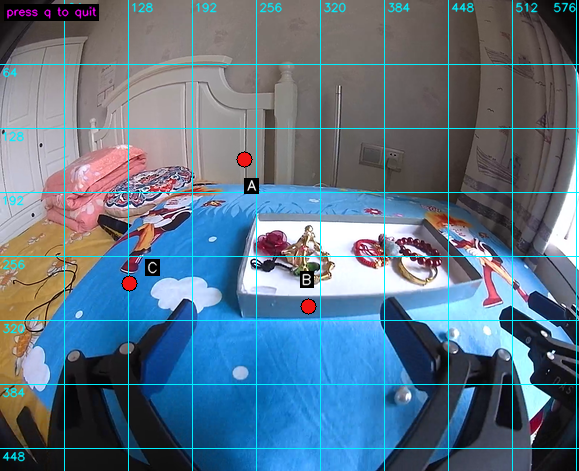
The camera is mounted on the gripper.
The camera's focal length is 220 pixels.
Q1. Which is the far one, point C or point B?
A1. point C

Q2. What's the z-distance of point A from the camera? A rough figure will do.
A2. about 89 centimetres

